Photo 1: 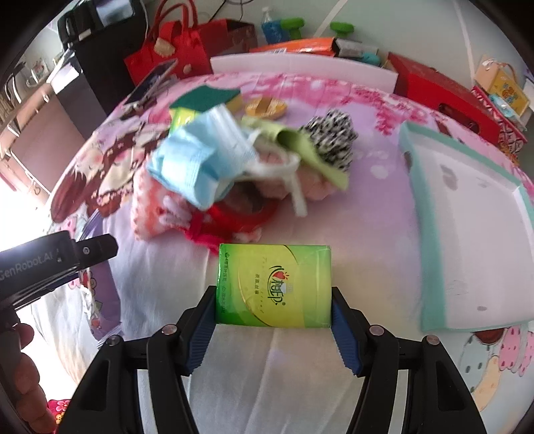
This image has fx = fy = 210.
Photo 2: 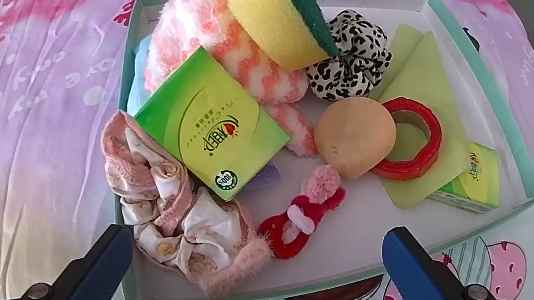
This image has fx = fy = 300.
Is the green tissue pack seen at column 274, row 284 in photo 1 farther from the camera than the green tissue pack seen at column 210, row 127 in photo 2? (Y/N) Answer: N
